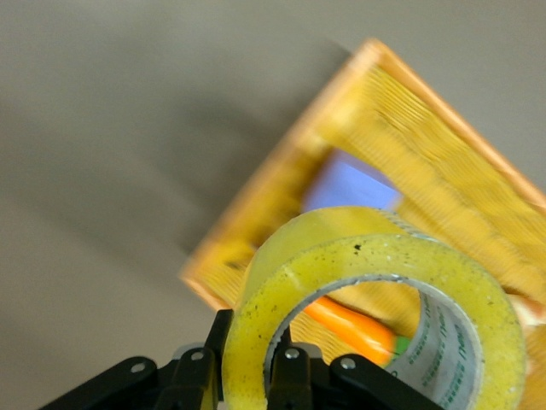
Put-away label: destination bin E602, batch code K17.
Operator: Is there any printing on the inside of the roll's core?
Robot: Yes, greenish lettering.
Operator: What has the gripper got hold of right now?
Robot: It is holding a roll of yellowish clear tape.
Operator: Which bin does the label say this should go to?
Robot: Bin E602
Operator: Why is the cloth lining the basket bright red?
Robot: The lining in the basket is actually yellow, not red.
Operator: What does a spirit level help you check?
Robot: It shows whether a surface is perfectly horizontal or vertical.
Operator: I want to know how far the carrot at (350, 328) is from the tape at (375, 291). Give it in centimeters. A rough figure will do. Leave out the unit.
Robot: 5
